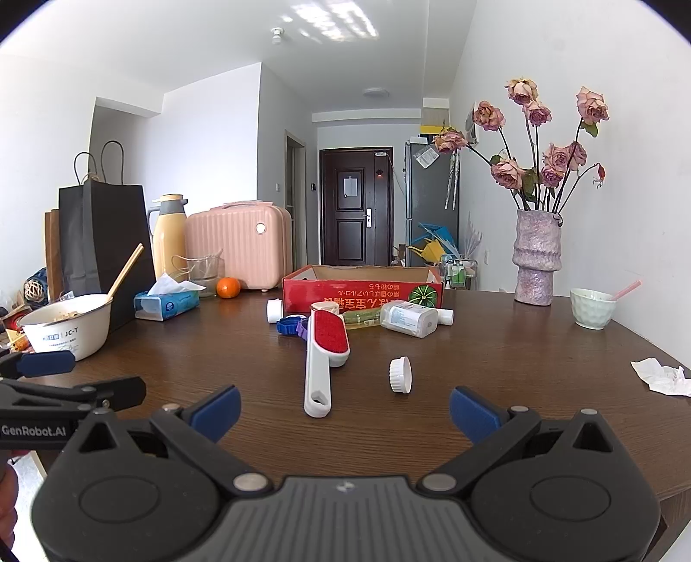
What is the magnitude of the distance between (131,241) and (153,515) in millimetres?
792

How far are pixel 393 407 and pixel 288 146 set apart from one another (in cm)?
422.6

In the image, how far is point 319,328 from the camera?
1.469 feet

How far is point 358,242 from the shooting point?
510.3cm

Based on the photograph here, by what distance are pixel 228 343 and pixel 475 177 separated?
244.7 cm

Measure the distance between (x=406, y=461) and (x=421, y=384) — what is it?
0.139 m

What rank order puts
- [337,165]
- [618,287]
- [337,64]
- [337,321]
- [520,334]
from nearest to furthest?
[337,321] → [520,334] → [618,287] → [337,64] → [337,165]

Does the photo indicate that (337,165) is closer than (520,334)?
No

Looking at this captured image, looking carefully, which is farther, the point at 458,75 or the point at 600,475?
the point at 458,75

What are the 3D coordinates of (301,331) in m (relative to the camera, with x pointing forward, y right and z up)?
(0.500, -0.070, -0.030)

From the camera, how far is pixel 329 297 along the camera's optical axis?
0.657 m

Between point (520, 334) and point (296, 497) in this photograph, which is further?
point (520, 334)

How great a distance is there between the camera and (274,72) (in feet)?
9.309

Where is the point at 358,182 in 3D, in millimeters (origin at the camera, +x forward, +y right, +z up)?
(4827, 190, 2062)

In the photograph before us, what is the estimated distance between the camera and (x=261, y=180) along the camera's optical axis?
3021 mm

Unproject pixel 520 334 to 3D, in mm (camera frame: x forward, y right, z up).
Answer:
(532, 322, -40)

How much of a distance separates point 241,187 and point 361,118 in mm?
2510

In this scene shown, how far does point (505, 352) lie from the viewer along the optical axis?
1.504 ft

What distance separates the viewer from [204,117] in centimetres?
277.6

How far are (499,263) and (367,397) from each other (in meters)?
1.696

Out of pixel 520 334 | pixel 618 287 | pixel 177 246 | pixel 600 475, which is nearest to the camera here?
pixel 600 475

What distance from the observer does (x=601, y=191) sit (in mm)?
628

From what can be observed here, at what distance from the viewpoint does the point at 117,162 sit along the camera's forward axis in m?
3.058
